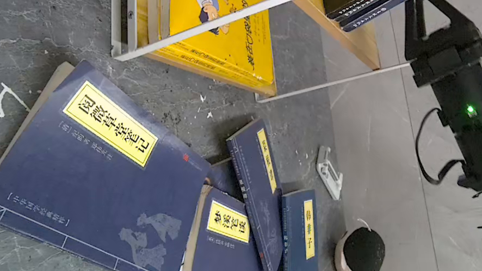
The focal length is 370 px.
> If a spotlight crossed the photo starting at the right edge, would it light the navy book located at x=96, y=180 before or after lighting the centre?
After.
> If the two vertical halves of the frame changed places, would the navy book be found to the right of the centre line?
Yes.
